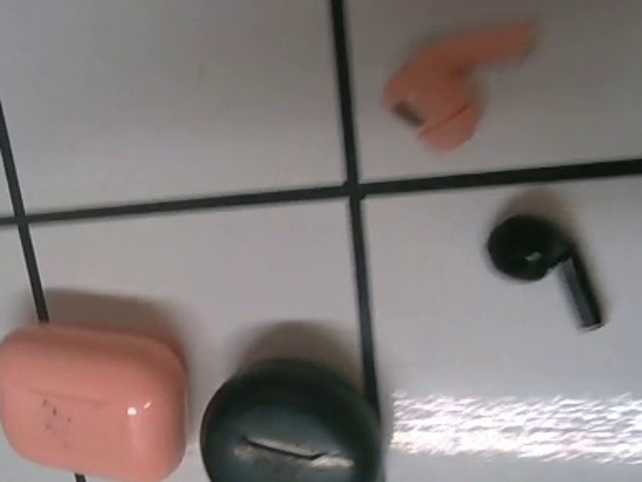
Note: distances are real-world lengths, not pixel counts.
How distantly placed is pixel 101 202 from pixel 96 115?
0.024 metres

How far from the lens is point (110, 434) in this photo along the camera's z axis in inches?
6.76

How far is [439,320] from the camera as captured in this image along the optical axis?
0.542ft

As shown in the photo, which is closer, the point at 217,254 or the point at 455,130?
the point at 455,130

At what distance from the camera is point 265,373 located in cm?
16.6

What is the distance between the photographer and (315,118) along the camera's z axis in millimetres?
162

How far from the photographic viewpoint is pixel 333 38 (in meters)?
0.157

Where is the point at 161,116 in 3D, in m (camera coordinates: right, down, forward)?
(-0.042, -0.032, 0.171)

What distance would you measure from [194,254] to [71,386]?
50mm

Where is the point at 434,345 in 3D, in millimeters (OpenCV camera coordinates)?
(29, 27, 167)

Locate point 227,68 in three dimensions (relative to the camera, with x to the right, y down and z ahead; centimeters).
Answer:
(-2.3, -4.2, 16.5)

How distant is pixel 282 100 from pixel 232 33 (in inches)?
0.78

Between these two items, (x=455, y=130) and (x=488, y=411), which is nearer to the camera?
(x=455, y=130)

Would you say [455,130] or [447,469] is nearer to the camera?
[455,130]

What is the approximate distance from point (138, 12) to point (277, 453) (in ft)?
0.383

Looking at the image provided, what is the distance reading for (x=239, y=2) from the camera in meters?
0.161

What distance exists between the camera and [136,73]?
17.0 centimetres

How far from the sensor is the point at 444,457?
0.173m

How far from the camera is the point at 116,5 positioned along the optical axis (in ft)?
0.550

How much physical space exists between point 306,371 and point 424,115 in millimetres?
69
